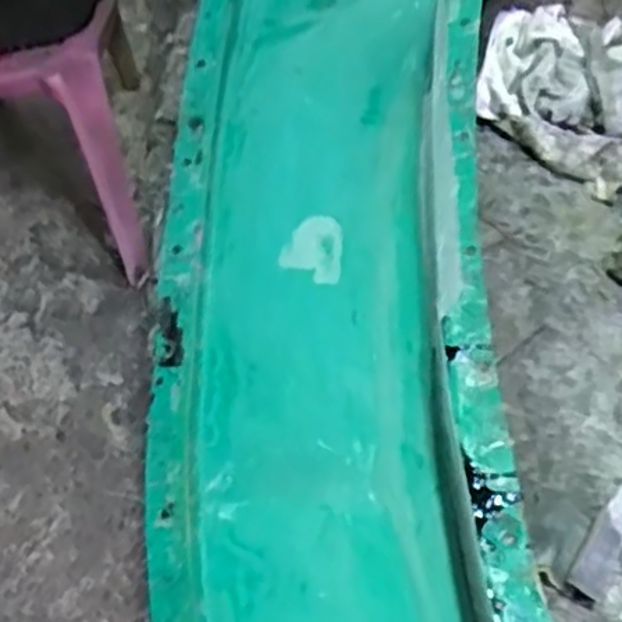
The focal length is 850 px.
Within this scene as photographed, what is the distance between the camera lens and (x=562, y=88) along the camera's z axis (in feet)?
2.771

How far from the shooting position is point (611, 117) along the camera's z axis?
0.834 m

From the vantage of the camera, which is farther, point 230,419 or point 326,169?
point 326,169

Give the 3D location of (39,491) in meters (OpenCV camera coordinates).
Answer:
(-0.477, 0.317, 1.435)

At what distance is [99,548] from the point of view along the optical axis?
137.8 cm

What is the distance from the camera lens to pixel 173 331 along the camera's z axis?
0.658 meters

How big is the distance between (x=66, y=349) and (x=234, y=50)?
3.095ft

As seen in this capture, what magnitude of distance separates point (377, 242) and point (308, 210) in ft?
0.209

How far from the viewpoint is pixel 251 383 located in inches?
25.61

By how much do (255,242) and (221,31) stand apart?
0.217 m

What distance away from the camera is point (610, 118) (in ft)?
2.737

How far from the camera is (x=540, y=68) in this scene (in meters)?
0.846

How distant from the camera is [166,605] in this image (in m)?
0.553

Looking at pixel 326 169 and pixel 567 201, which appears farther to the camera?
pixel 567 201

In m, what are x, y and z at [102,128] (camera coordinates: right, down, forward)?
(-0.346, -0.295, 1.433)

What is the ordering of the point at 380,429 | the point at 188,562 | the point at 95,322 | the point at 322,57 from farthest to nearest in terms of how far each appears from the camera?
1. the point at 95,322
2. the point at 322,57
3. the point at 380,429
4. the point at 188,562

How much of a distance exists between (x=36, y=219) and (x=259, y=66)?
111.9cm

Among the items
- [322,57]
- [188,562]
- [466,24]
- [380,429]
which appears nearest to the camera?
[188,562]

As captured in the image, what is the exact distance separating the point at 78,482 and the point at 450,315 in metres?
1.044

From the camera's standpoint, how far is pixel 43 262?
5.717ft

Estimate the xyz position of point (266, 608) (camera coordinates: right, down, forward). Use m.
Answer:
(-0.030, 0.203, 0.558)

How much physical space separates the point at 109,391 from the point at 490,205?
95.2cm

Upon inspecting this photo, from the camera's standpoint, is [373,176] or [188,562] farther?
[373,176]
